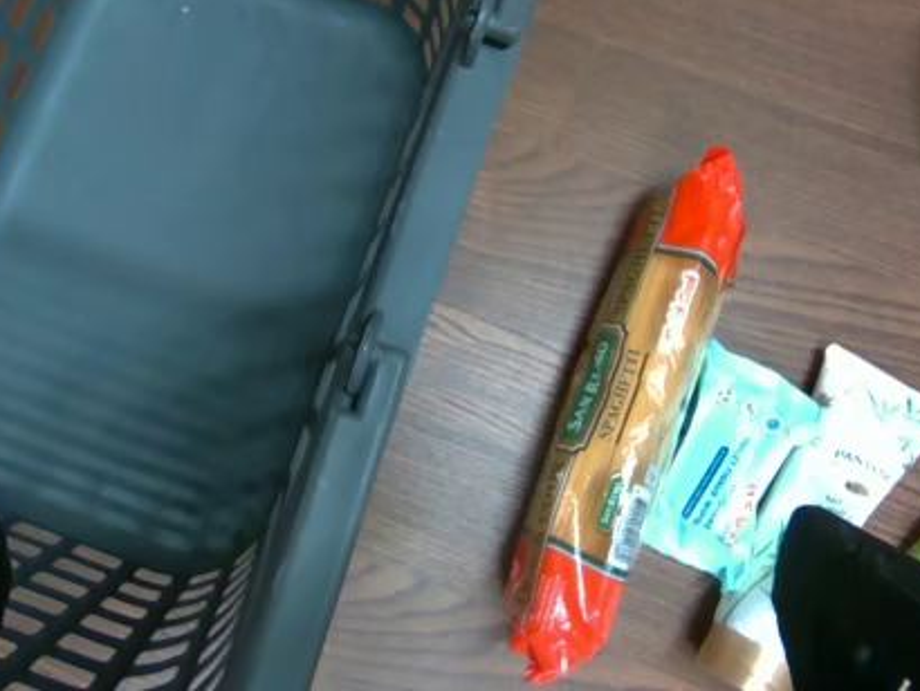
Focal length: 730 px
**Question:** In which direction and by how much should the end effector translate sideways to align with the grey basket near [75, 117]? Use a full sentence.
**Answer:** Measured left/right from the fingertips, the grey basket sits 19.0 centimetres to the left.

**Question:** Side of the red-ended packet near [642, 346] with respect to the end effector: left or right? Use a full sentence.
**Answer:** To grasp the red-ended packet, the jaws have to slide right.

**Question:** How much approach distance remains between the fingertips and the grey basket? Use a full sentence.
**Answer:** The remaining forward travel before the fingers are even with the grey basket is 38.1 centimetres.

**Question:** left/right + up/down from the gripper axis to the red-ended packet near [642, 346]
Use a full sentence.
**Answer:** In the gripper's own frame, pointing the fingers straight at the red-ended packet near [642, 346] calls for a shift of 14.9 centimetres to the right and 13.8 centimetres down.

